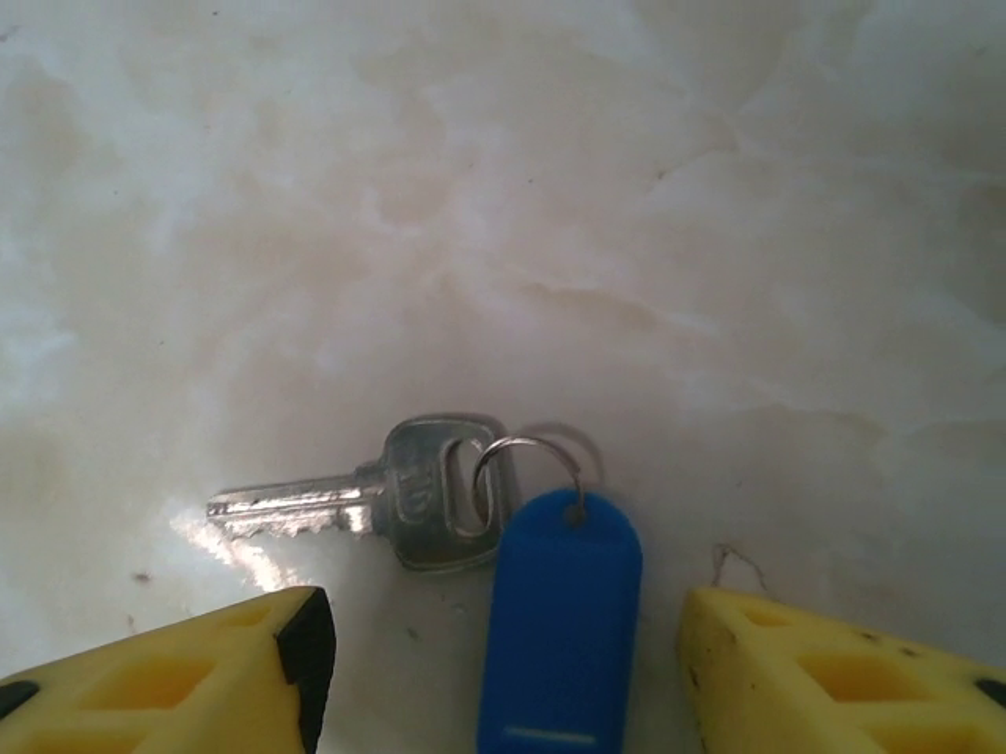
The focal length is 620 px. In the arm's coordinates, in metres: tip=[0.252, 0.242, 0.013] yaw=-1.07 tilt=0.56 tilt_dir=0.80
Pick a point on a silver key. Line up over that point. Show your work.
Silver key: at (393, 500)
Going straight down, the gripper lands at: (507, 617)
Offset right in the image ≈ -0.020 m
Offset up in the image ≈ 0.016 m
Image right, in the arm's axes = (cos(yaw), sin(yaw)) = (cos(-1.07), sin(-1.07)) = (0.480, -0.877)
Image up, in the arm's axes = (-sin(yaw), cos(yaw)) = (0.877, 0.480)
Move = offset right × image right + offset up × image up = -0.020 × (0.480, -0.877) + 0.016 × (0.877, 0.480) = (0.004, 0.025) m
Target = tip + move = (0.252, 0.242) + (0.004, 0.025) = (0.256, 0.267) m
Length of the move = √(0.004² + 0.025²) = 0.025 m
Lined up before moving (within 0.02 m)? 0.025 ≥ 0.02, so no
